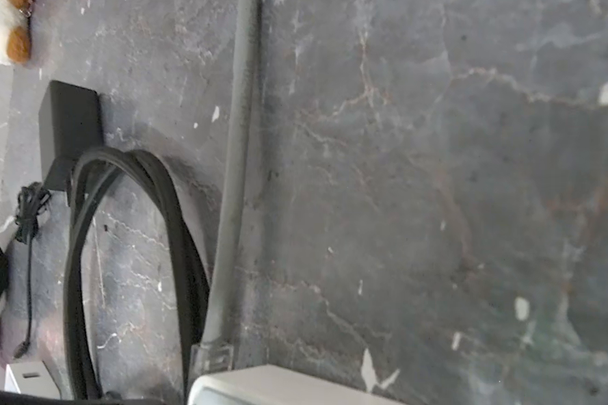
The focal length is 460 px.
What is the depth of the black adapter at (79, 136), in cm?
26.3
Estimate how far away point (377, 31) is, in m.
0.116
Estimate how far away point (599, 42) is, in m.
0.079
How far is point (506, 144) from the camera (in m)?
0.090
